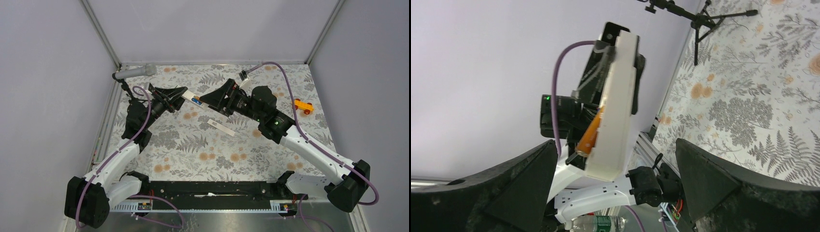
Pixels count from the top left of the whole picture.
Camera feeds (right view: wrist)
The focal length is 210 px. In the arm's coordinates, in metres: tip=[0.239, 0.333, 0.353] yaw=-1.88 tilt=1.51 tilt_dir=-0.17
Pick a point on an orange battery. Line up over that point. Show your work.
Orange battery: at (589, 135)
Going straight down, the gripper lands at: (616, 144)
Error right in the picture ≈ -0.006 m
Error up in the picture ≈ 0.006 m
Picture right, in the arm's axes = (cos(yaw), sin(yaw)) = (cos(-1.88), sin(-1.88)) = (-0.304, -0.953)
Picture up, in the arm's axes = (-sin(yaw), cos(yaw)) = (0.953, -0.304)
Move = error right × picture right + error up × picture up = -0.006 × (-0.304, -0.953) + 0.006 × (0.953, -0.304) = (0.008, 0.004) m
New position = tip + move = (0.239, 0.333) + (0.008, 0.004) = (0.247, 0.337) m
Length of the move = √(0.008² + 0.004²) = 0.009 m
Lined up already (within 0.02 m)? 0.009 < 0.02, so yes
